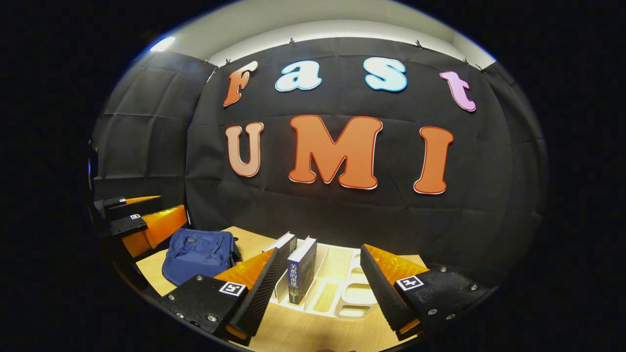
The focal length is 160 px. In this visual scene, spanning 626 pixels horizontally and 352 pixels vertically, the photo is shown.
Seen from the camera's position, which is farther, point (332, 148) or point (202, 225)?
point (202, 225)

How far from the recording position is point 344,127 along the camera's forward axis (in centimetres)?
55.2

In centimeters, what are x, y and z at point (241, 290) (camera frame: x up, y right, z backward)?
(-7.3, -4.3, -6.3)

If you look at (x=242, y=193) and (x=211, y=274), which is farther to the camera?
(x=242, y=193)

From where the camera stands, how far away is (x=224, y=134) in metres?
0.76

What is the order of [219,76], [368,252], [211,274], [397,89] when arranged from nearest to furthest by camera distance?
[368,252], [211,274], [397,89], [219,76]

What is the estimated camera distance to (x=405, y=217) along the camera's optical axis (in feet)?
1.87

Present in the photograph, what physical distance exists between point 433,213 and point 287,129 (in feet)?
2.47

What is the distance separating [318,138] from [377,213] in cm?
42.2

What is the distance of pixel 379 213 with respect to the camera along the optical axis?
1.968 ft

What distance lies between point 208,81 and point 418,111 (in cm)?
122.8

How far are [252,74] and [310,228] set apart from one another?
984 millimetres

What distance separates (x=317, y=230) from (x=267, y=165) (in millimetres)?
414

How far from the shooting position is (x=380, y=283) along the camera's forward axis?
0.08 metres

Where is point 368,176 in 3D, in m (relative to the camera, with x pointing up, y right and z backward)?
(0.019, 0.206, -0.567)

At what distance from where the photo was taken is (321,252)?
0.49m

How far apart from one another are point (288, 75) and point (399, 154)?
0.63 meters

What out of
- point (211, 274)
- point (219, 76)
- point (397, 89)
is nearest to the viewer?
point (211, 274)

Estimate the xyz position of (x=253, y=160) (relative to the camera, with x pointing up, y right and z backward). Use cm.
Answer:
(11.3, -29.4, -72.0)

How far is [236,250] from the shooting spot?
0.57m

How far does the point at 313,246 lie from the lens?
1.410 ft

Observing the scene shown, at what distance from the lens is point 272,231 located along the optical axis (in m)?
0.81
